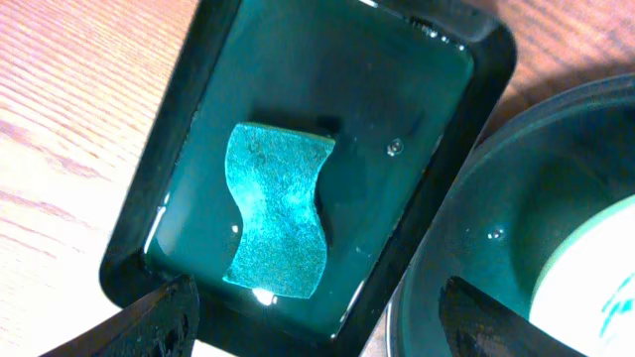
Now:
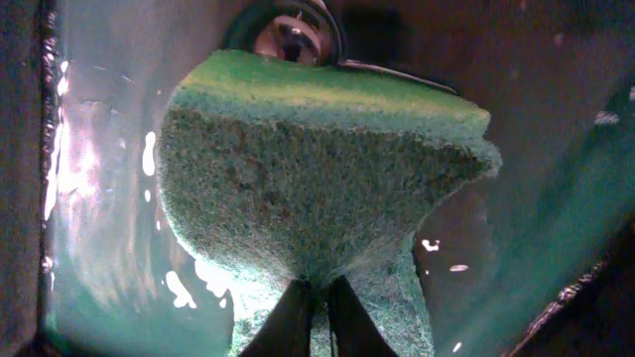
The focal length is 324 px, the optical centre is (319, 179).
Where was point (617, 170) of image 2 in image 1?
[403, 171]
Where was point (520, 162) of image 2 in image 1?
[366, 166]
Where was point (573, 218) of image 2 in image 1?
[391, 192]
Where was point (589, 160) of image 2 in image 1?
[392, 167]
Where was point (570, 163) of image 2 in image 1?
[385, 168]
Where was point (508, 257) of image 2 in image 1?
[368, 210]
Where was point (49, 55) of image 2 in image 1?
[194, 117]
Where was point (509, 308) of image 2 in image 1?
[373, 239]
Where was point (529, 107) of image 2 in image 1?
[366, 145]
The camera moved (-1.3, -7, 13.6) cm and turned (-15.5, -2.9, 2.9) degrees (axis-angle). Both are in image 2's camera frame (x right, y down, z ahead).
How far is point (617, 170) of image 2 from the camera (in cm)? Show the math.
In image 1: (403, 171)
Lens distortion: small
Without the rotation = (403, 171) rotated by (15.5, 2.9, -2.9) degrees = (422, 75)
Parallax in x = 422 - 617 = -195 px
Pixels from centre = 422 - 319 = 103 px
Depth = (focal length · move right - pixels from centre · move ahead) / parallax = (324 · (-1.3) - 103 · 13.6) / (-195) = (-421.2 - 1400.8) / (-195) = -1822 / (-195) = 9.3 cm
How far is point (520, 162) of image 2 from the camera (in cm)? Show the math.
In image 1: (366, 166)
Lens distortion: small
Without the rotation = (366, 166) rotated by (15.5, 2.9, -2.9) degrees = (383, 71)
Parallax in x = 383 - 520 = -137 px
Pixels from centre = 383 - 319 = 64 px
Depth = (focal length · move right - pixels from centre · move ahead) / parallax = (324 · (-1.3) - 64 · 13.6) / (-137) = (-421.2 - 870.4) / (-137) = -1291.6 / (-137) = 9.4 cm
